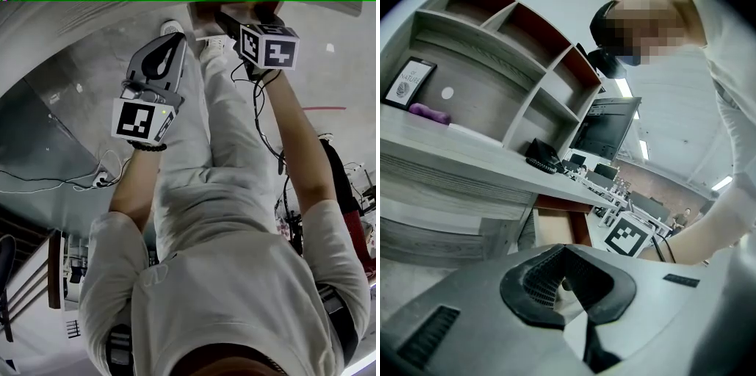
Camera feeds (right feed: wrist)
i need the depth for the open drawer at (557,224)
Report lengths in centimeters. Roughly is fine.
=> ~31 cm.
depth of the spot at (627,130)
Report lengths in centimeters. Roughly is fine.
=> ~83 cm.
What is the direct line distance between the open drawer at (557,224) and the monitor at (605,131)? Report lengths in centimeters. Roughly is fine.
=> ~98 cm.
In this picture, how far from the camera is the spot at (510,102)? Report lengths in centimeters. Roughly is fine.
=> ~38 cm.
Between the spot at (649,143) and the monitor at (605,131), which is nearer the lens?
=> The monitor at (605,131).
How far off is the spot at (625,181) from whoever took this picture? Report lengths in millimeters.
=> ~2394 mm.
